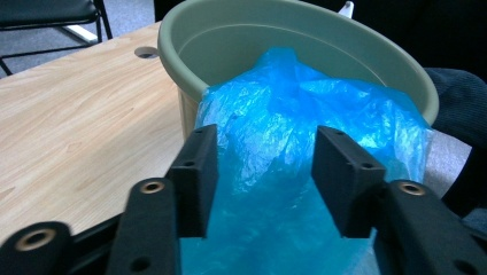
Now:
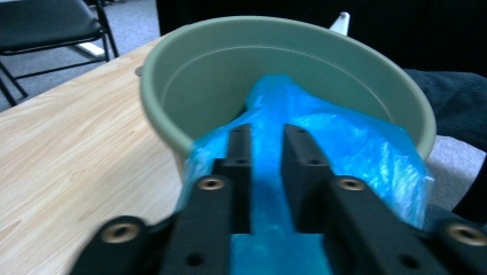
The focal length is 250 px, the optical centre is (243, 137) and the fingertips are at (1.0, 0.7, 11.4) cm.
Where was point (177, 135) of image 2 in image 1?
[194, 80]
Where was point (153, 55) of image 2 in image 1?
[168, 20]
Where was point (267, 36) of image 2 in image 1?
[274, 15]
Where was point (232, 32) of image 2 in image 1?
[240, 9]
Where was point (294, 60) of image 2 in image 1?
[299, 41]
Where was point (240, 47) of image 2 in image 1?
[246, 25]
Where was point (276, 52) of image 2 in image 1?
[281, 32]
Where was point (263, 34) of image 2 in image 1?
[270, 14]
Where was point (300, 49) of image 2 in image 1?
[306, 31]
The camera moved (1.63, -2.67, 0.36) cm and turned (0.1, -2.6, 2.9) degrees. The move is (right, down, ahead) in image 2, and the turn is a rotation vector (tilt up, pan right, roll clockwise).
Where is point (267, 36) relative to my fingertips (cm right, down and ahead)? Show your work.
Match in image 1: (274, 15)
Lens distortion: small
Corrected for the turn = (274, 15) rotated by (-0.1, 2.6, -2.9) degrees = (279, 13)
Disparity in y = 13 - 36 = -23 px
Pixels from centre = 13 - 137 = -124 px
Depth = (focal length * move down - pixels from centre * move ahead) / disparity = (250 * (-2.67) - (-124) * 0.36) / (-23) = (-667.5 - (-44.64)) / (-23) = -622.86 / (-23) = 27.1 cm
Right of the camera ~ 2.6 cm
Down from the camera ~ -11.1 cm
Offset = (right, down, depth) - fingertips = (2.6, -11.1, 27.1) - (1.0, 0.7, 11.4) = (1.6, -11.8, 15.7) cm
If I closed now, would that point be between the fingertips? no
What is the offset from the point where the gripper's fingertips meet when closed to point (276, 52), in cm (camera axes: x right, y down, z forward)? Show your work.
Match in image 1: (281, 32)
Lens distortion: small
Corrected for the turn = (281, 32) rotated by (-0.1, 2.6, -2.9) degrees = (287, 30)
Disparity in y = 30 - 52 = -22 px
Pixels from centre = 30 - 137 = -107 px
Depth = (focal length * move down - pixels from centre * move ahead) / disparity = (250 * (-2.67) - (-107) * 0.36) / (-22) = (-667.5 - (-38.52)) / (-22) = -628.98 / (-22) = 28.6 cm
Right of the camera ~ 3.7 cm
Down from the camera ~ -9.9 cm
Offset = (right, down, depth) - fingertips = (3.7, -9.9, 28.6) - (1.0, 0.7, 11.4) = (2.7, -10.6, 17.2) cm
If I closed now, would that point be between the fingertips? no
